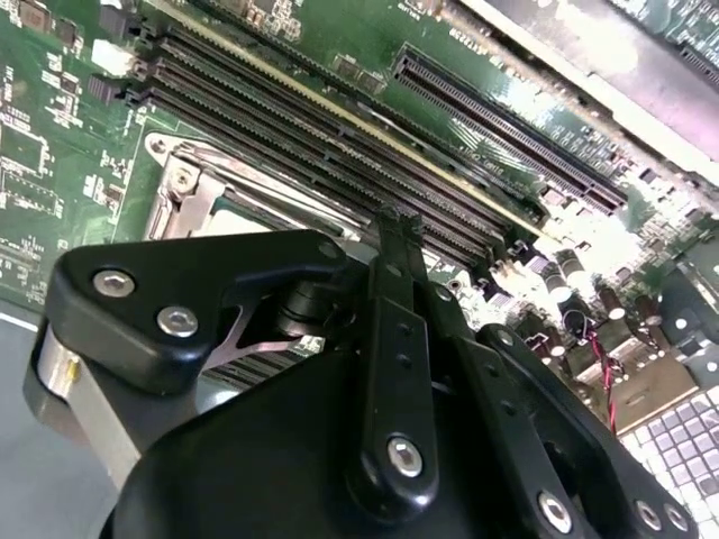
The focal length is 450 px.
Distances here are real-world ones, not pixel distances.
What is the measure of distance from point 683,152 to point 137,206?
17.3 cm

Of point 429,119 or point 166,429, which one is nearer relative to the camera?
point 166,429

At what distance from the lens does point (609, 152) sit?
148 mm

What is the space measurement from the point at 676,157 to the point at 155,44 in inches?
5.35

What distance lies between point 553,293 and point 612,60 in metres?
0.122

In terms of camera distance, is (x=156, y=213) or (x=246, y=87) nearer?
(x=246, y=87)

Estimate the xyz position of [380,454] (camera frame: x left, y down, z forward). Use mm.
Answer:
(-3, 26, 61)

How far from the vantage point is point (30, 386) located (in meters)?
0.081

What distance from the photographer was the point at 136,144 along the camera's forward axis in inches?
6.24

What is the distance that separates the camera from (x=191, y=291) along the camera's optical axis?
3.10 inches

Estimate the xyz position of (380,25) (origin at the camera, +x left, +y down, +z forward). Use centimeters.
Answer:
(-0.7, -7.1, 13.0)

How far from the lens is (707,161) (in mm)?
76

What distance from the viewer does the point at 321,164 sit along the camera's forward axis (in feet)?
0.514

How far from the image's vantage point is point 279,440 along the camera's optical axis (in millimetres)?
64

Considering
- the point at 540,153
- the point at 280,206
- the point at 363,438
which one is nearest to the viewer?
the point at 363,438

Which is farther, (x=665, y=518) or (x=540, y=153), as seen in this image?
(x=540, y=153)

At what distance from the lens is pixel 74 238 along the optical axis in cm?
18.6

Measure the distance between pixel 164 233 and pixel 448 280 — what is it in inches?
4.55

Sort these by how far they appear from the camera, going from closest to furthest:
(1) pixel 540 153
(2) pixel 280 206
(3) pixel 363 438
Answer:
1. (3) pixel 363 438
2. (1) pixel 540 153
3. (2) pixel 280 206

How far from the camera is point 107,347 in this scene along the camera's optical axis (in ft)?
0.223

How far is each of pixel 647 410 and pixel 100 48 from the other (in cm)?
22.7

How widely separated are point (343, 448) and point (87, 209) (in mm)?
160

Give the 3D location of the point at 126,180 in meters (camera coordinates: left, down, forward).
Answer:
(0.087, -0.033, 0.167)
